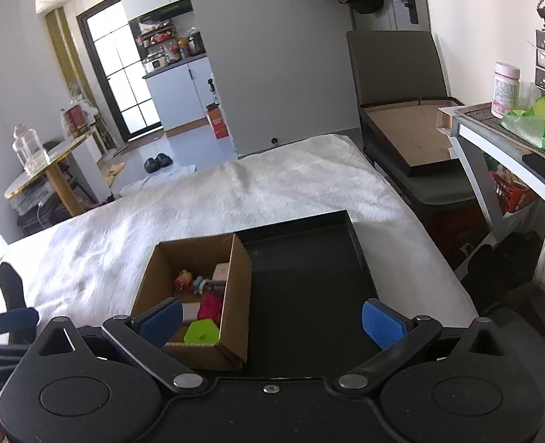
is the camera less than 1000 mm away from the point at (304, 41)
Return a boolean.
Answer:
false
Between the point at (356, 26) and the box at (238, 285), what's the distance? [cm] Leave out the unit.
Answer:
171
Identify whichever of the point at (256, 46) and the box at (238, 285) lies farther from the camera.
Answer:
point at (256, 46)
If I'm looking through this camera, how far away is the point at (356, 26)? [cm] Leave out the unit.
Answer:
136
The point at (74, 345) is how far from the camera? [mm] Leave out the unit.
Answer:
59
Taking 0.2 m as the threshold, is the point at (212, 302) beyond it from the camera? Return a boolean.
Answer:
true
